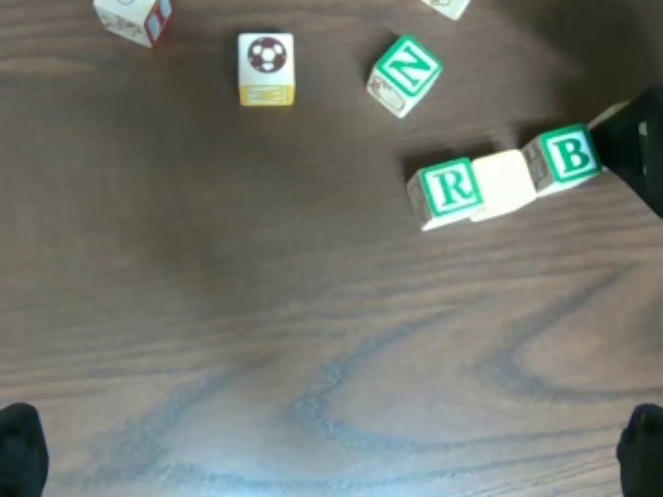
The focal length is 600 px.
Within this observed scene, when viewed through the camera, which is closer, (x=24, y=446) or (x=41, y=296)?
(x=24, y=446)

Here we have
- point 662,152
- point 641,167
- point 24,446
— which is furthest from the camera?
point 641,167

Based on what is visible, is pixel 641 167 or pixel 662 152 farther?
pixel 641 167

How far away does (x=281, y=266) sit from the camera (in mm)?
334

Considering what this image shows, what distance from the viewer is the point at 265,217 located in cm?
33.8

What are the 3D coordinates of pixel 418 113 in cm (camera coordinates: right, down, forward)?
(5.2, -8.1, 35.7)

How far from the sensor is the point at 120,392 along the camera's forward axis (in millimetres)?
316

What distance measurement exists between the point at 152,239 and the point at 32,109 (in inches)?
4.00

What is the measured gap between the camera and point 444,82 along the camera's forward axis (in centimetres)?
36.2

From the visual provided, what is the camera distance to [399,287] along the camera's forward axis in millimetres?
340

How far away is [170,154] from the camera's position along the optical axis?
338 millimetres

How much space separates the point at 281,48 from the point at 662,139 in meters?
0.193

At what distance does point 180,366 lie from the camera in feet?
1.052

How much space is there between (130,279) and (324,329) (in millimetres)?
109

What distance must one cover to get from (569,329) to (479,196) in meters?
0.097

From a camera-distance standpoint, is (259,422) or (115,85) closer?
(259,422)

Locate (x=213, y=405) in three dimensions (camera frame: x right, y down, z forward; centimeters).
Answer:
(-6.3, 8.3, 31.9)

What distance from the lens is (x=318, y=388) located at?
1.071 ft

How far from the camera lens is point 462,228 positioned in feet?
1.145

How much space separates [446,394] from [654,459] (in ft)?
0.834

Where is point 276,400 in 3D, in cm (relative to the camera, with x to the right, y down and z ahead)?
(-3.0, 8.0, 32.3)

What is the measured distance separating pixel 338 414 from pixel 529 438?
0.350 feet

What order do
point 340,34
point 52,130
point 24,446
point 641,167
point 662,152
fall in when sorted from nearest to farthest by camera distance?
point 24,446 → point 662,152 → point 641,167 → point 52,130 → point 340,34
